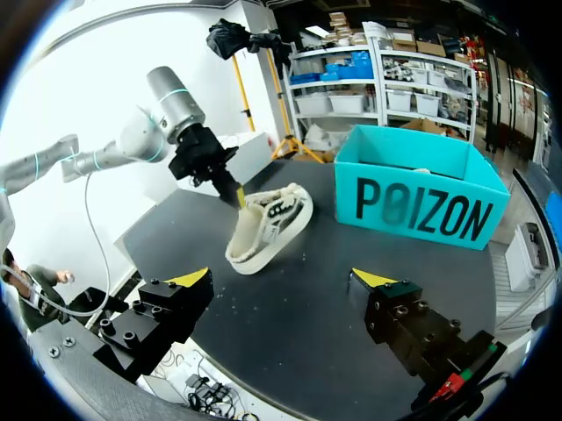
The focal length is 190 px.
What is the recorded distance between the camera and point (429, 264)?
0.264 m

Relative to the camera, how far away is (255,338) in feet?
0.815

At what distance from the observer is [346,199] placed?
0.371 m

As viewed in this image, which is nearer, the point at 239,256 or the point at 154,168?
the point at 239,256

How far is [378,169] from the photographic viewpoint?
0.291 meters

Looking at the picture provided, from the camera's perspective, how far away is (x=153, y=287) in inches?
2.66

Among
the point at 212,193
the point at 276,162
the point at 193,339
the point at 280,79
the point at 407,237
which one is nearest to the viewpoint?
the point at 193,339

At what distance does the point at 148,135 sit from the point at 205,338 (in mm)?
413

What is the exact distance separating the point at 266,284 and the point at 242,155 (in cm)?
47.4

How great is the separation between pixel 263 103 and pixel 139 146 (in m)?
2.313

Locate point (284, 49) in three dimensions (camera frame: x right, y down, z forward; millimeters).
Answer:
(43, -1907, 1626)

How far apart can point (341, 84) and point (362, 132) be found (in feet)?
6.536

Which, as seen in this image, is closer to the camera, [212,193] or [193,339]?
[193,339]

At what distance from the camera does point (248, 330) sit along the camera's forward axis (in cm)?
26.2

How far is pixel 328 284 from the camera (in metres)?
0.304

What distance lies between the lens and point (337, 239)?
381 mm

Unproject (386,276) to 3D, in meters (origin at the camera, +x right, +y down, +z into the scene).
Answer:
(0.192, 0.125, 0.281)

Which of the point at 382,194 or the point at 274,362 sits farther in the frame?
the point at 382,194

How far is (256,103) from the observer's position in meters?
2.265

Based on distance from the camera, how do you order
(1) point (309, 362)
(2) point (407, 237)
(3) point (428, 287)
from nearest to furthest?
(1) point (309, 362) → (3) point (428, 287) → (2) point (407, 237)

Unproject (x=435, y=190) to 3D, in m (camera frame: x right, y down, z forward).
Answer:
(0.274, -0.030, 0.243)

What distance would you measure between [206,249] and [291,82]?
250.3 centimetres

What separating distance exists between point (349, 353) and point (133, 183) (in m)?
1.775
